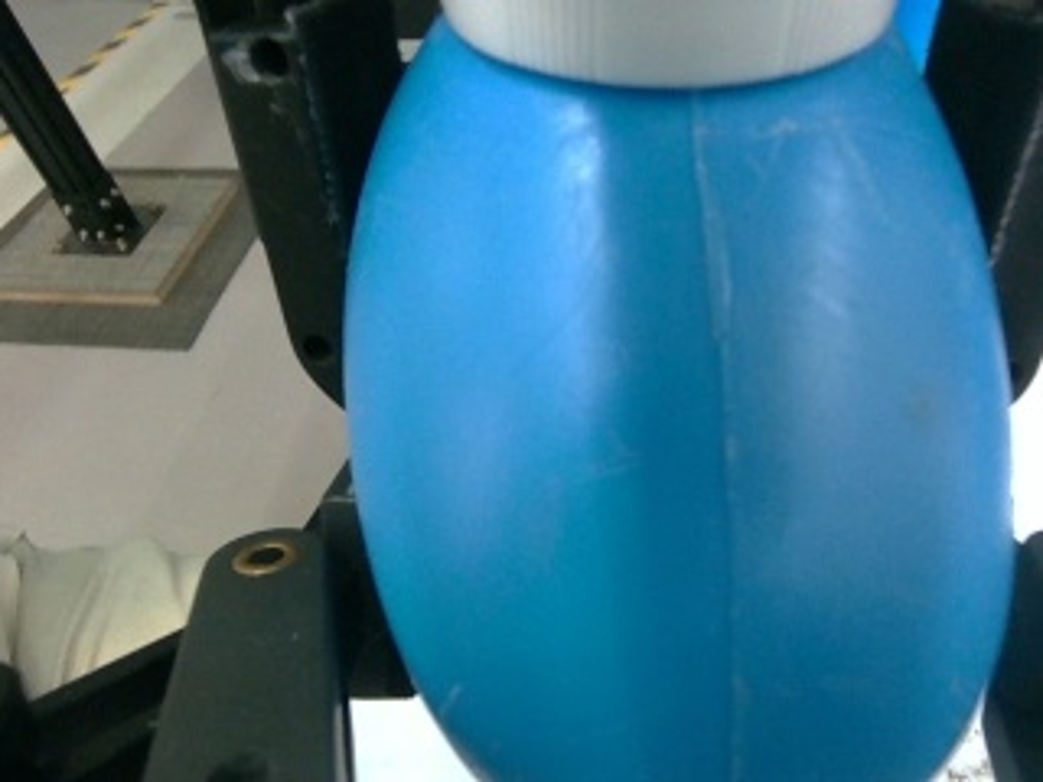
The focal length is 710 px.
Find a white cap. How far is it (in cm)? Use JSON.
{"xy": [607, 40], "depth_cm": 5.1}
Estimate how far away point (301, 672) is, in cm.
6.2
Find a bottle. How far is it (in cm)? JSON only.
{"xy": [679, 389], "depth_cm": 5.3}
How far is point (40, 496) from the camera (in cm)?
110.3
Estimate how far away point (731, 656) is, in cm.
5.6
